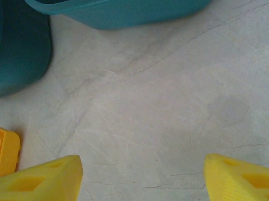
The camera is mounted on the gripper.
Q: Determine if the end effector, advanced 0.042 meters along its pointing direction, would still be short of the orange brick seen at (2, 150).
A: Yes
